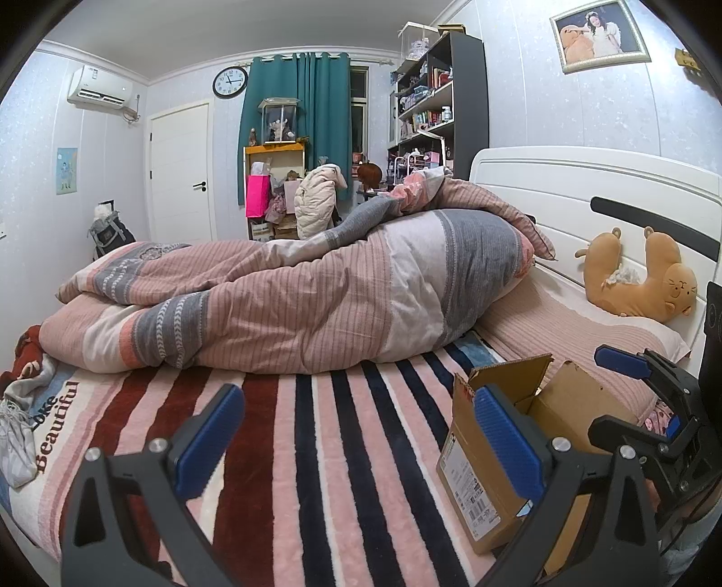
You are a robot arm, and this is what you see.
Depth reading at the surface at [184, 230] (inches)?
~105.1 inches.
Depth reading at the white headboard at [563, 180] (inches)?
~30.3 inches.
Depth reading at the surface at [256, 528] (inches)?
~9.2 inches.
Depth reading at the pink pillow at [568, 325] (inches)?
~21.2 inches.
